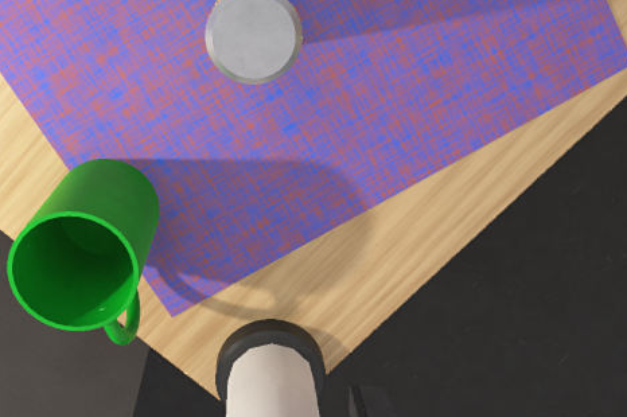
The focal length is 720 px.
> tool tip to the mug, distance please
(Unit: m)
0.434 m
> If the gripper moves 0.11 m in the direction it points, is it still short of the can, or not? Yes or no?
yes
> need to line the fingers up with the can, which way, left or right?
right
